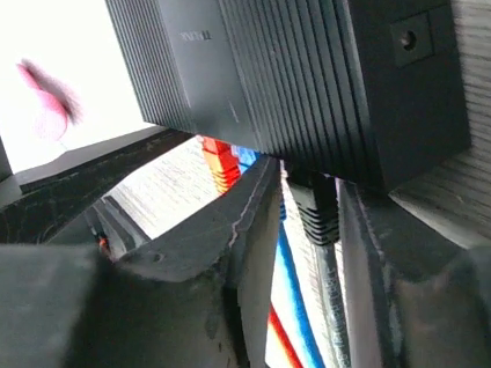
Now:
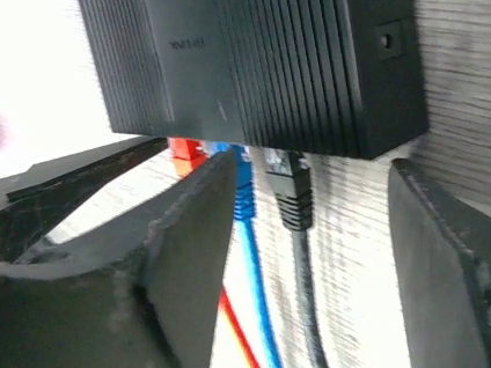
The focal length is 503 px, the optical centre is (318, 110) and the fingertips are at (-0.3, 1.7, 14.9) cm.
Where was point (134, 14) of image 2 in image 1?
out of view
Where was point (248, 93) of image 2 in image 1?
[255, 95]
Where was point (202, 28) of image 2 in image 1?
[205, 18]
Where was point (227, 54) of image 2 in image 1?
[231, 50]
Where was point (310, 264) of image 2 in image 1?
[338, 280]
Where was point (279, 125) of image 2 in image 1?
[288, 135]
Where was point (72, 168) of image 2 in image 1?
[90, 157]
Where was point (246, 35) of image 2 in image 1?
[246, 29]
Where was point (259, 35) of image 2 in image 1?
[260, 30]
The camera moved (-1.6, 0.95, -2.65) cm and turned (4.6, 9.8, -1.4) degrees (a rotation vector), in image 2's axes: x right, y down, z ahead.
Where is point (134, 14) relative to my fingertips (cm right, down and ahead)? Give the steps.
Match in image 1: out of view, so can't triangulate
Estimated depth ≈ 17.9 cm
Right of the camera = (x − centre x) × depth ÷ focal length = (134 − 318) × 17.9 ÷ 503 = -6.5 cm
Down from the camera = (y − centre y) × depth ÷ focal length = (14 − 110) × 17.9 ÷ 503 = -3.4 cm
Offset = (right, down, depth) − fingertips = (-6.5, -3.4, 17.9) − (-0.3, 1.7, 14.9) = (-6.2, -5.1, 3.0) cm
Between the fingers? no
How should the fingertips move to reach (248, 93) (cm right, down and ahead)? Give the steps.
Match in image 1: (255, 95)
Lens distortion: small
Without the rotation = (255, 95) rotated by (-4.6, -9.8, 1.4) degrees = (165, 133)
Disparity in x = 165 − 248 = -83 px
Pixels from centre = 165 − 318 = -153 px
Depth = (focal length × move right − pixels from centre × move ahead) ÷ disparity = (503 × (-1.6) − (-153) × (-2.65)) ÷ (-83) = (-804.8 − 405.45) ÷ (-83) = -1210.25 ÷ (-83) = 14.6 cm
Right of the camera = (x − centre x) × depth ÷ focal length = (248 − 318) × 14.6 ÷ 503 = -2.0 cm
Down from the camera = (y − centre y) × depth ÷ focal length = (93 − 110) × 14.6 ÷ 503 = -0.5 cm
Offset = (right, down, depth) − fingertips = (-2.0, -0.5, 14.6) − (-0.3, 1.7, 14.9) = (-1.7, -2.2, -0.3) cm
Between the fingers? maybe
